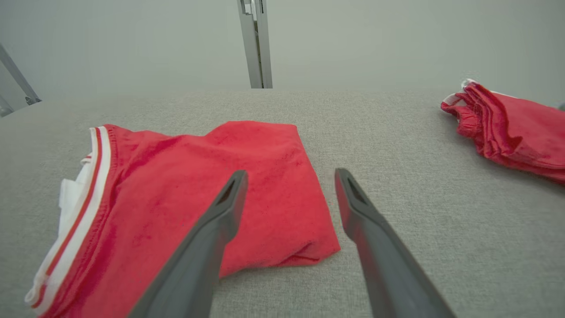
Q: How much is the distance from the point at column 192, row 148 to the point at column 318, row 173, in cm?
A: Looks like 13.1 centimetres.
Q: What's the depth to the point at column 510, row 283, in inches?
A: Roughly 5.8 inches.
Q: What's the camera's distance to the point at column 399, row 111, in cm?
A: About 32.8 centimetres from the camera.
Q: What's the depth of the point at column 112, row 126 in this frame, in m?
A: The depth is 0.231 metres.
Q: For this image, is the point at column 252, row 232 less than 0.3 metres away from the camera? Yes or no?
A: Yes.
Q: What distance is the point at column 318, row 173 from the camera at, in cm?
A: It's about 23.0 centimetres away.
